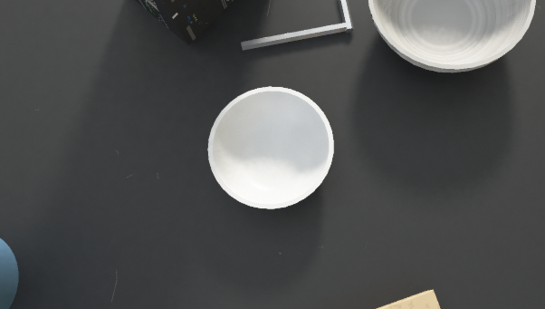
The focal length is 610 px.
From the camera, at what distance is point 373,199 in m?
0.41

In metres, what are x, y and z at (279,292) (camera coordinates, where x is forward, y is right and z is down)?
(0.404, 0.005, 0.091)

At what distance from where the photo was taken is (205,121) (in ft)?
1.44

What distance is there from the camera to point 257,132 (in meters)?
0.43

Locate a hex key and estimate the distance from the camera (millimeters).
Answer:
(308, 33), 441 millimeters

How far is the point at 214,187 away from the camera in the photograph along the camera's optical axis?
42.6cm

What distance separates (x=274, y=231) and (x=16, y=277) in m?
0.17

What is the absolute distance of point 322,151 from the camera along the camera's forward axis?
40.9 cm

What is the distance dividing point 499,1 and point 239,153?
21.4cm

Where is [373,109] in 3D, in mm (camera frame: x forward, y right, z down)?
(428, 72, -32)

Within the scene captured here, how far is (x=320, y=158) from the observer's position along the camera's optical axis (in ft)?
1.35

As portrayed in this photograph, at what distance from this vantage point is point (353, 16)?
447 mm

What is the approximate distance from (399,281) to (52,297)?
0.23 meters

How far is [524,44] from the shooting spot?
1.402ft
